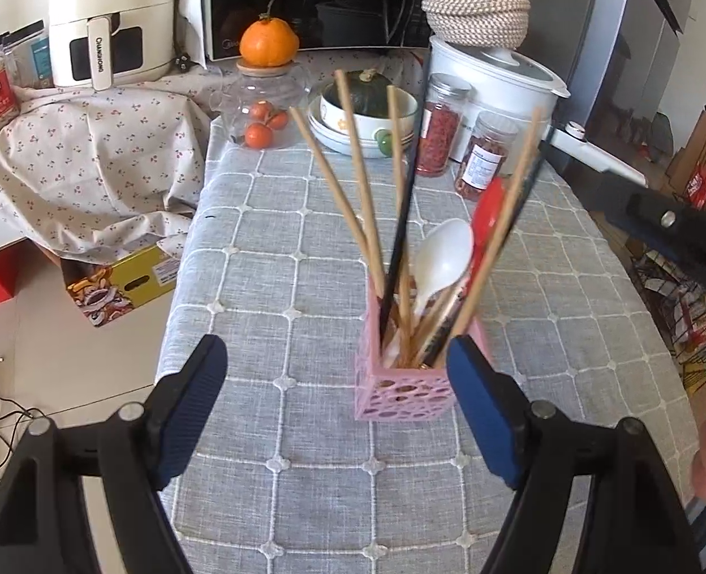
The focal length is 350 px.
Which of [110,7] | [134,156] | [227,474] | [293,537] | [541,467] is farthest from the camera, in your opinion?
[134,156]

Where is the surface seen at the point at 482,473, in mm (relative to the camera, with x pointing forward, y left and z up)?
(242, -107, -155)

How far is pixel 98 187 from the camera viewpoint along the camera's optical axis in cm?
44.4

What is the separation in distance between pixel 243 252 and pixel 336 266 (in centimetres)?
9.9

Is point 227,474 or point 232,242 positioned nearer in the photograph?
point 227,474

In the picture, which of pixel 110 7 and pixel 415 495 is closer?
pixel 415 495

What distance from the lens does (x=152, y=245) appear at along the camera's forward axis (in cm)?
57.1

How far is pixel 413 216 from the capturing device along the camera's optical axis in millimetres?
425

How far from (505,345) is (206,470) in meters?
0.290

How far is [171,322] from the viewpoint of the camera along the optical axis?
0.302 metres

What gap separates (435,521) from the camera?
0.216 metres

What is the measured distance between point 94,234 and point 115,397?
30.1 centimetres

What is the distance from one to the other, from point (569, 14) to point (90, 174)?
36.68 inches

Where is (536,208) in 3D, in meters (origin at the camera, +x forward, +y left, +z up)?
(0.475, -0.284, 0.114)

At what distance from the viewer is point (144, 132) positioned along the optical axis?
435 millimetres

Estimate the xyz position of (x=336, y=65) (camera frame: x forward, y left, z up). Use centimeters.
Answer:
(55.4, 2.7, 41.0)

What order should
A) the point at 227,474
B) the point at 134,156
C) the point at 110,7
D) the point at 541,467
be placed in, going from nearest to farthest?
the point at 541,467
the point at 227,474
the point at 110,7
the point at 134,156

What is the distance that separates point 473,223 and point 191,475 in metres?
0.265

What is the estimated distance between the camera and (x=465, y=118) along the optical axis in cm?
43.6

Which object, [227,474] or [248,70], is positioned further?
[248,70]

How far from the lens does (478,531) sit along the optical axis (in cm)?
20.9

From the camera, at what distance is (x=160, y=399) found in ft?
0.249

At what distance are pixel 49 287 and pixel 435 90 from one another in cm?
90.7
